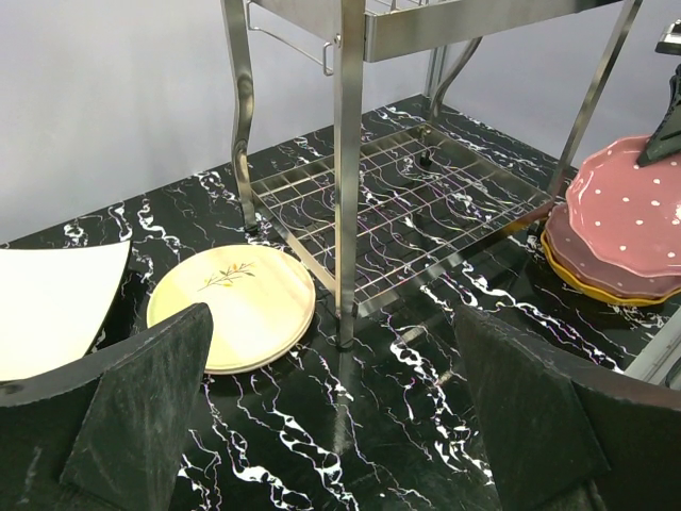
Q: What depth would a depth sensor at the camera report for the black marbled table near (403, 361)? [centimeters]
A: Roughly 50.5 cm.
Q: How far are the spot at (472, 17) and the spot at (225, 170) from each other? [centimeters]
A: Best guess: 57.1 cm.
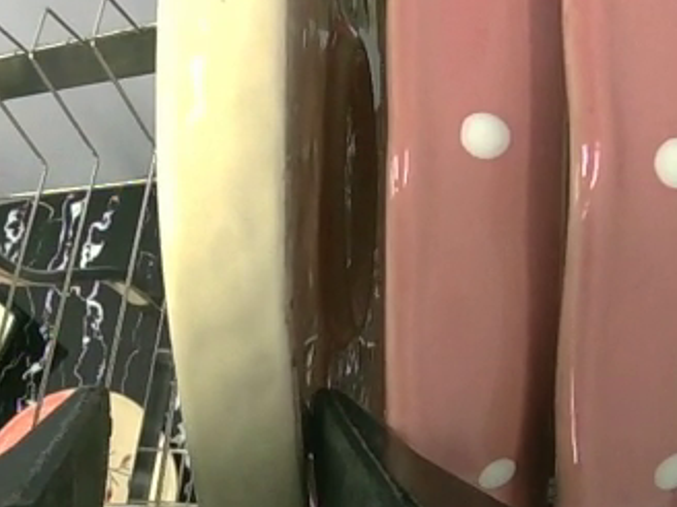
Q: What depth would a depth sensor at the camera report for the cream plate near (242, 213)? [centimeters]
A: Roughly 10.2 cm.
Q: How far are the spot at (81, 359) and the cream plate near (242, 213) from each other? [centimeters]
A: Best guess: 65.9 cm.
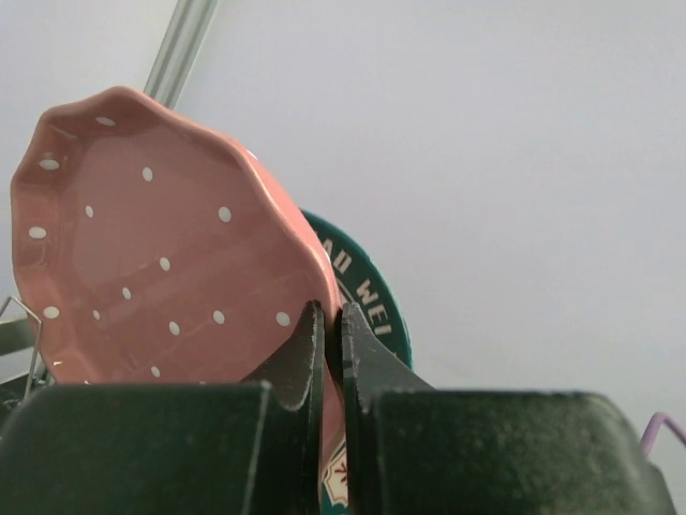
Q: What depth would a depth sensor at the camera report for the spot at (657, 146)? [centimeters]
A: Roughly 43.6 cm.
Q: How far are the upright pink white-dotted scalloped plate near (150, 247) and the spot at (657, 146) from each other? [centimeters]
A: Best guess: 50.1 cm.
